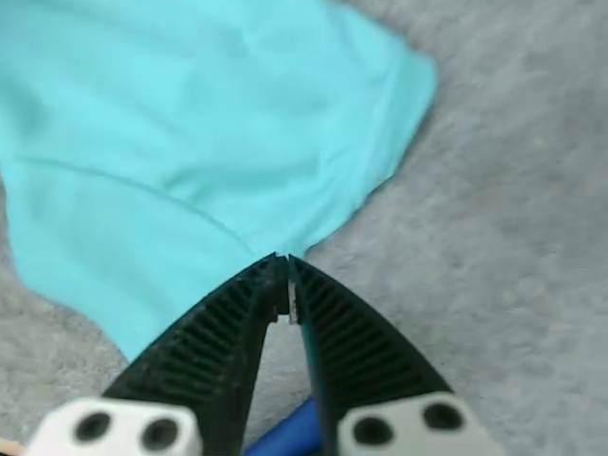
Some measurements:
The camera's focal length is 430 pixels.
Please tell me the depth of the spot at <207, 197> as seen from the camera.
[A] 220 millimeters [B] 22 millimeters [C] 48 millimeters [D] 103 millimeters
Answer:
A
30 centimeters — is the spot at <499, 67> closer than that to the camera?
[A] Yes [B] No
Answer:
A
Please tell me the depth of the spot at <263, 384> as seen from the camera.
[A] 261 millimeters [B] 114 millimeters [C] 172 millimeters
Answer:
A
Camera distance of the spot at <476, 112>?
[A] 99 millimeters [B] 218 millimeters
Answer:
B
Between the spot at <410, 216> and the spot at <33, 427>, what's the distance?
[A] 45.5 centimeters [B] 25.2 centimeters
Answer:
B
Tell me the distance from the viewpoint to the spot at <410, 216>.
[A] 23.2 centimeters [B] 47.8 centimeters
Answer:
A
